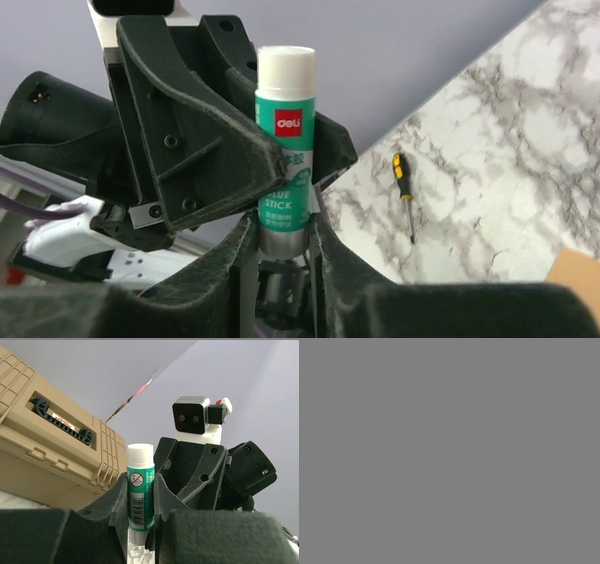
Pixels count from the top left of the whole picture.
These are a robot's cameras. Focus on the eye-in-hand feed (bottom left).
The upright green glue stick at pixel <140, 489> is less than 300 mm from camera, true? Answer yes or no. yes
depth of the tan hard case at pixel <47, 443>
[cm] around 35.3 cm
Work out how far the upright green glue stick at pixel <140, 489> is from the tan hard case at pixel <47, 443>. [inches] around 12.0 in
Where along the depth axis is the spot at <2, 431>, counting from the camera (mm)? around 305 mm
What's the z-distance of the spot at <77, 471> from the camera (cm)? around 39.4 cm
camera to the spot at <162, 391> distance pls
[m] around 0.885 m
